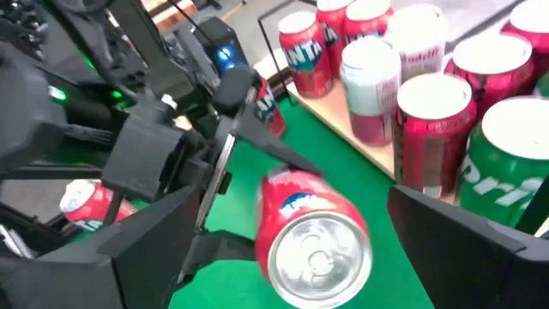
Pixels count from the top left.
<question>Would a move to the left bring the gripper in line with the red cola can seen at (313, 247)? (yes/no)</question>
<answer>no</answer>
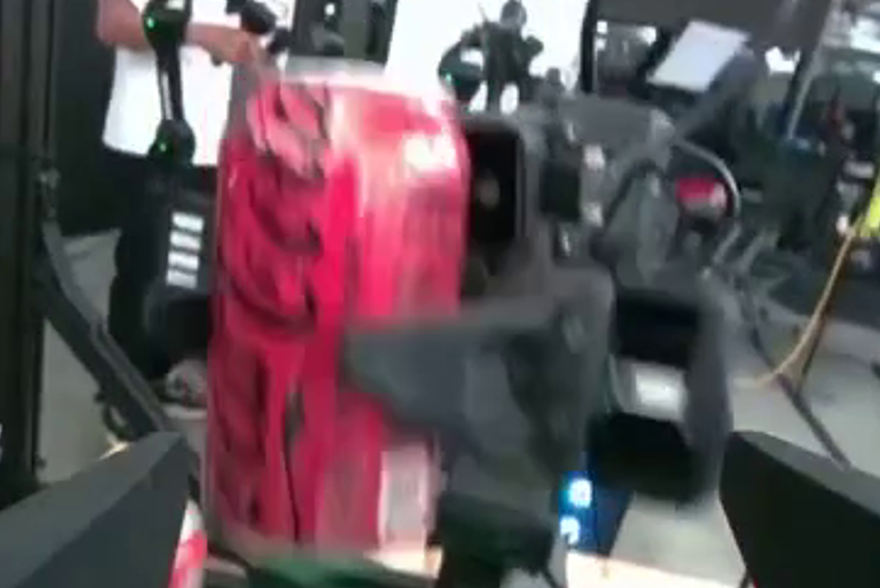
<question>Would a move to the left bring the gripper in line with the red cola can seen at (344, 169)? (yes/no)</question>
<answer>yes</answer>
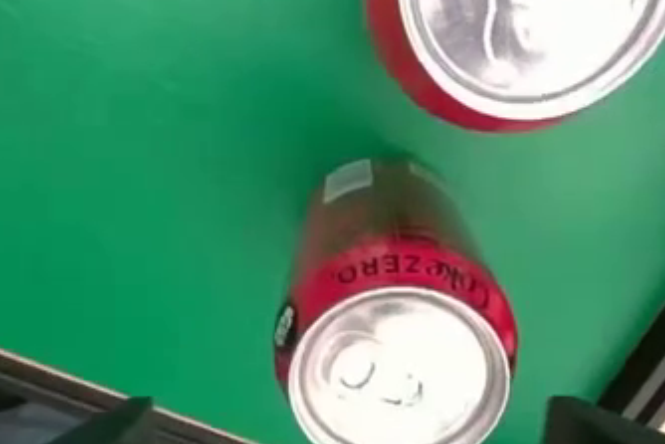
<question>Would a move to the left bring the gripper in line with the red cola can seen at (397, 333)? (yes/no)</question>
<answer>no</answer>
